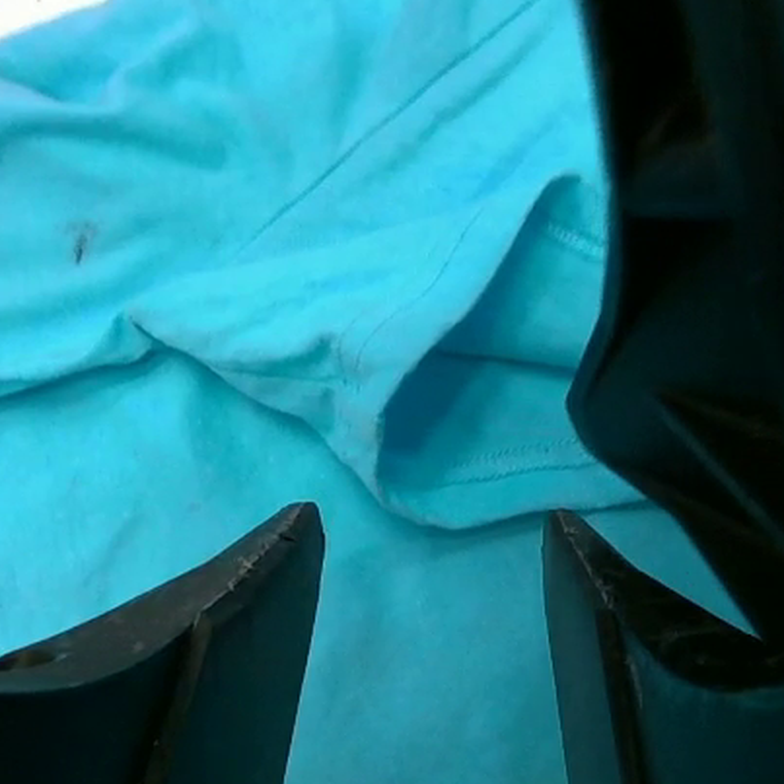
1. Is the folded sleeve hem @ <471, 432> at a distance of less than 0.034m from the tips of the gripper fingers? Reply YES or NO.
NO
